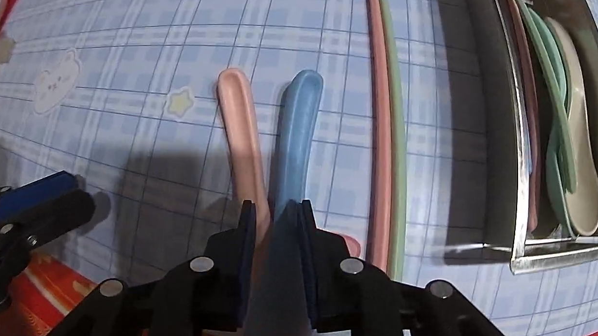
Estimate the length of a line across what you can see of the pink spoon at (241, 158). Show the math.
Actual size ≈ 1.5 cm
Edge pixels: (231, 160), (260, 155)
Size in the image = √((260 − 231)² + (160 − 155)²) = 29 px
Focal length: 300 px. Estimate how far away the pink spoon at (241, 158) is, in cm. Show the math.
Depth = focal length × actual size ÷ size in the image = 300 × 1.5 ÷ 29 = 15.5 cm
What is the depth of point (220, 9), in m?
0.18
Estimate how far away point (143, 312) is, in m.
0.06
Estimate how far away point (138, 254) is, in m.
0.15
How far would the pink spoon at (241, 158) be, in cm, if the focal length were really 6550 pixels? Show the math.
Depth = focal length × actual size ÷ size in the image = 6550 × 1.5 ÷ 29 = 338.8 cm
